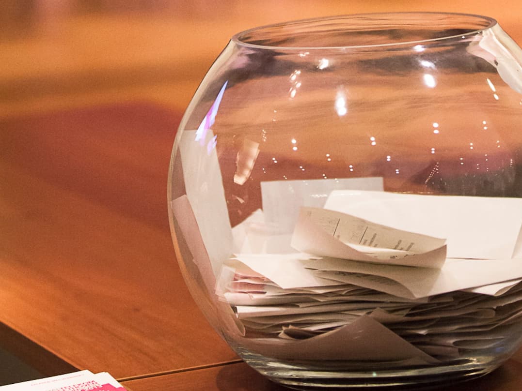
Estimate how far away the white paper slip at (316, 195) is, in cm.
150.8
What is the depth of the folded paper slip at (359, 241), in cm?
146.5
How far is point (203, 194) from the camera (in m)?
1.522
